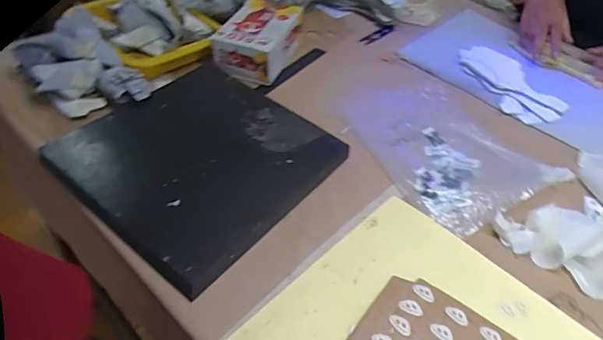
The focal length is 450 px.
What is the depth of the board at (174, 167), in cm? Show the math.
Edge pixels: (257, 90), (116, 234)
True size ~ 28.6 cm
Size in pixels = sqrt((257 - 116)**2 + (234 - 90)**2) = 202 px
Depth = focal length * true size / size in pixels = 450 * 28.6 / 202 = 63.7 cm
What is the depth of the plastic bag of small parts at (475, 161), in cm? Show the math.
Edge pixels: (346, 115), (574, 176)
True size ~ 36.6 cm
Size in pixels = sqrt((574 - 346)**2 + (176 - 115)**2) = 236 px
Depth = focal length * true size / size in pixels = 450 * 36.6 / 236 = 69.8 cm
